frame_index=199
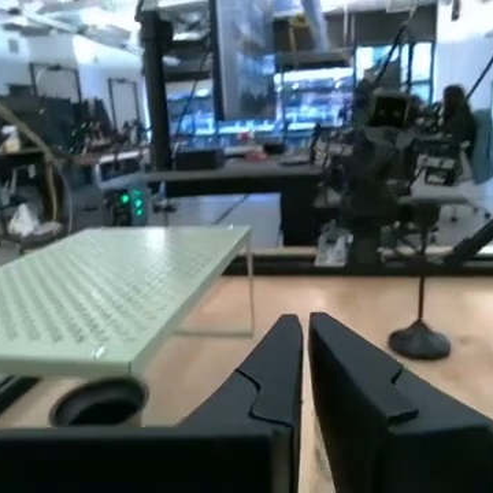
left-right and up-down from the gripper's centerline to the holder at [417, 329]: Right: 171mm and down: 201mm.
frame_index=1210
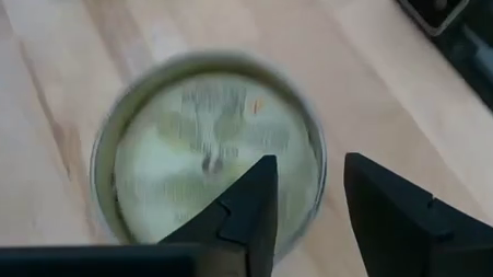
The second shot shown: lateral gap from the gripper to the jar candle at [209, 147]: Left: 34mm.
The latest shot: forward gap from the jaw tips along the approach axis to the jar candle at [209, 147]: 17mm.
